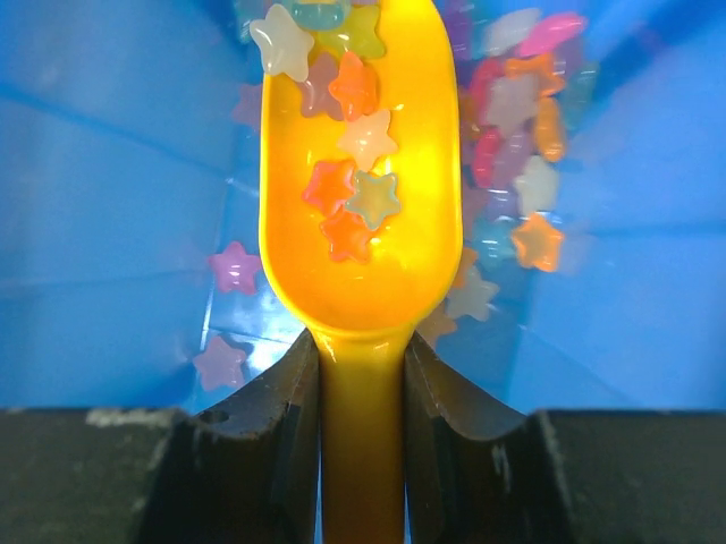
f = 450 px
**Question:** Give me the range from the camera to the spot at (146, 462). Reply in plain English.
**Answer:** The distance from the camera to the spot at (146, 462) is 34 millimeters.

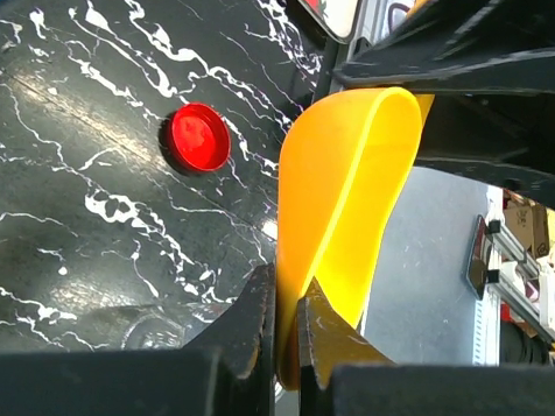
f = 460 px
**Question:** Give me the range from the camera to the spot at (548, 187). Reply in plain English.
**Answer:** The distance from the camera to the spot at (548, 187) is 189 millimeters.

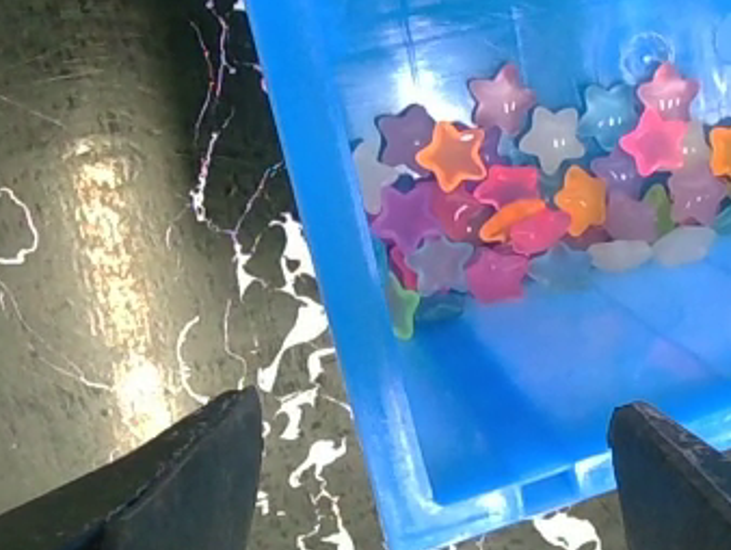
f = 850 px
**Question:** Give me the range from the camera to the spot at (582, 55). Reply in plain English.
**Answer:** The distance from the camera to the spot at (582, 55) is 266 millimeters.

